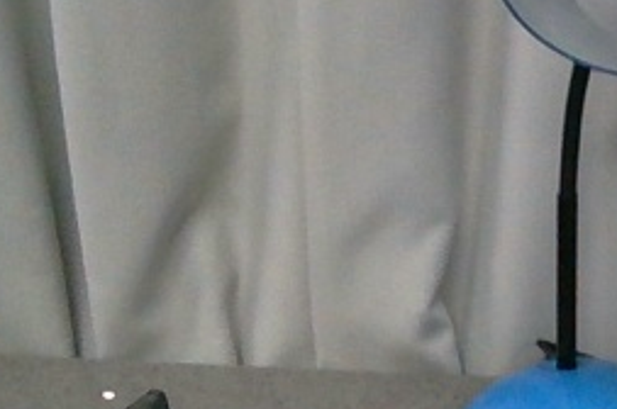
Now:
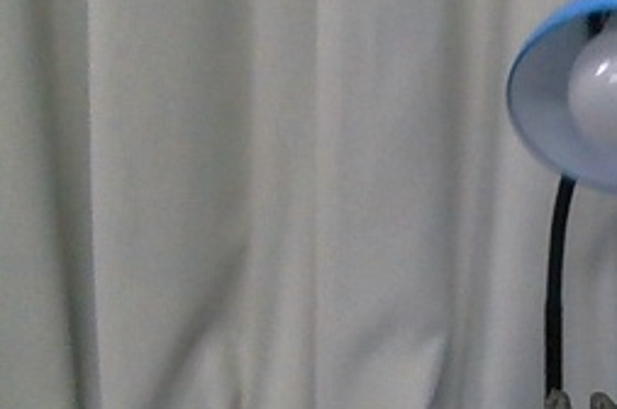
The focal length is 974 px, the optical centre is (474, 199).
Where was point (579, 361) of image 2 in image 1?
[597, 257]
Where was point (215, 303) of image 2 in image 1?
[205, 180]
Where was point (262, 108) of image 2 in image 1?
out of view
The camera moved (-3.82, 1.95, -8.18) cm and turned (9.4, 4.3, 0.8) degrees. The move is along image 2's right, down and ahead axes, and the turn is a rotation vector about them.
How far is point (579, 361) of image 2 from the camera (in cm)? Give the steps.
Same point in image 1: (597, 257)
Lens distortion: small
With the camera's turn undone = (597, 257) rotated by (-9.4, -4.3, -0.8) degrees = (527, 418)
Parallax in y = 418 - 361 = 57 px
Pixels from centre = 418 - 199 = 219 px
Depth = (focal length * move down - pixels from centre * move ahead) / parallax = (974 * 1.95 - 219 * (-8.18)) / 57 = (1899.3 - (-1791.42)) / 57 = 3690.72 / 57 = 64.7 cm
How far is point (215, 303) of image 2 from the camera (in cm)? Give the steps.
Same point in image 1: (205, 180)
Lens distortion: small
With the camera's turn undone = (205, 180) rotated by (-9.4, -4.3, -0.8) degrees = (122, 347)
Parallax in x = 122 - 215 = -93 px
Pixels from centre = 122 - 474 = -352 px
Depth = (focal length * move right - pixels from centre * move ahead) / parallax = (974 * (-3.82) - (-352) * (-8.18)) / (-93) = (-3720.68 - 2879.36) / (-93) = -6600.04 / (-93) = 71.0 cm
